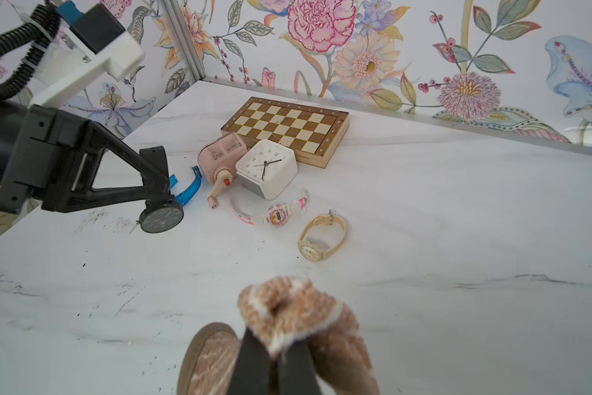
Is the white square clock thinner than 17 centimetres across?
Yes
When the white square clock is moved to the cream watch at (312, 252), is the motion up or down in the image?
down
